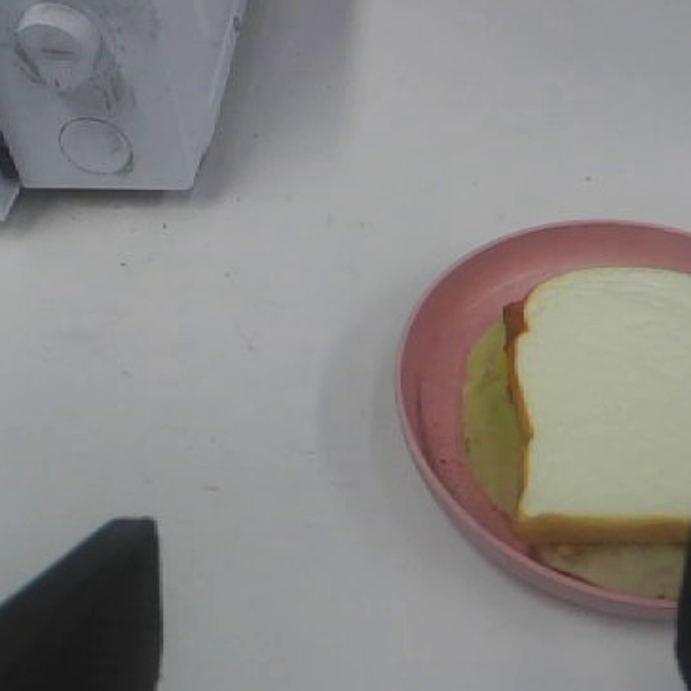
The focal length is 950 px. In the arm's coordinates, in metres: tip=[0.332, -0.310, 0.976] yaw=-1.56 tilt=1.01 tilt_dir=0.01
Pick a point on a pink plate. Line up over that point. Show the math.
Pink plate: pixel (441, 327)
Going straight down, the gripper lands: below the image
Gap right in the image ≈ 0.018 m
Gap up in the image ≈ 0.230 m
Image right, in the arm's axes = (cos(yaw), sin(yaw)) = (cos(-1.56), sin(-1.56)) = (0.011, -1.000)
Image up, in the arm's axes = (-sin(yaw), cos(yaw)) = (1.000, 0.011)
Move = gap right × image right + gap up × image up = 0.018 × (0.011, -1.000) + 0.230 × (1.000, 0.011) = (0.230, -0.015) m
New position = tip + move = (0.332, -0.310) + (0.230, -0.015) = (0.562, -0.325) m
Length of the move = √(0.230² + (-0.015)²) = 0.230 m
Lined up to begin with (within 0.02 m)? 0.230 ≥ 0.02, so no
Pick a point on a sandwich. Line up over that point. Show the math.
Sandwich: pixel (638, 399)
Going straight down, the gripper lands: below the image
Gap right in the image ≈ 0.095 m
Gap up in the image ≈ 0.163 m
Image right, in the arm's axes = (cos(yaw), sin(yaw)) = (cos(-1.56), sin(-1.56)) = (0.011, -1.000)
Image up, in the arm's axes = (-sin(yaw), cos(yaw)) = (1.000, 0.011)
Move = gap right × image right + gap up × image up = 0.095 × (0.011, -1.000) + 0.163 × (1.000, 0.011) = (0.164, -0.093) m
New position = tip + move = (0.332, -0.310) + (0.164, -0.093) = (0.496, -0.403) m
Length of the move = √(0.164² + (-0.093)²) = 0.189 m
Lined up to begin with (within 0.02 m)? 0.189 ≥ 0.02, so no
